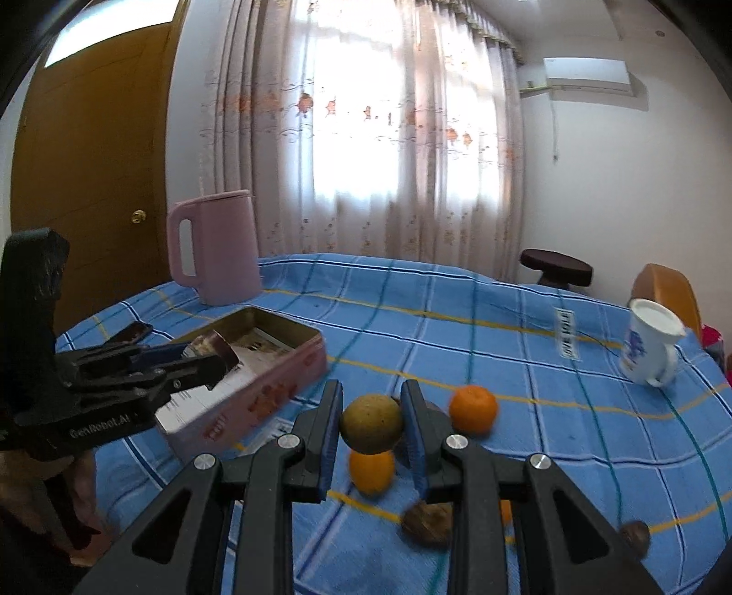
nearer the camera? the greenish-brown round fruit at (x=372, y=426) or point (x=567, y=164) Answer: the greenish-brown round fruit at (x=372, y=426)
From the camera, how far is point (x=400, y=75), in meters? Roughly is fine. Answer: about 1.09 meters
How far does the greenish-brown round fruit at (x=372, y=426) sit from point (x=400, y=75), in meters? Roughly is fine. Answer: about 1.67 meters
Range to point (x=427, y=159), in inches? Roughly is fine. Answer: about 56 inches
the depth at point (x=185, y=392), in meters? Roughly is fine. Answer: about 0.26 meters
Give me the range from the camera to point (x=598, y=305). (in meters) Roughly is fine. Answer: about 0.36 meters
